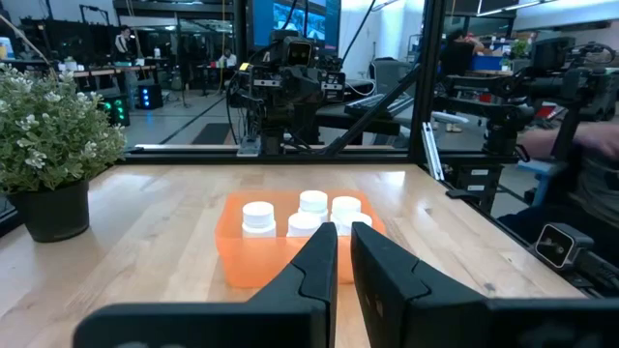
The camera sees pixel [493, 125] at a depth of 79.6 cm.
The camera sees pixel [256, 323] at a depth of 3.5 cm.
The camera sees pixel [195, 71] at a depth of 417.1 cm.
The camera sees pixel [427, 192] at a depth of 60.4 cm.
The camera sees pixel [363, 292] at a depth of 8.9 cm.
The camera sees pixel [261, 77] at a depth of 55.6 cm.
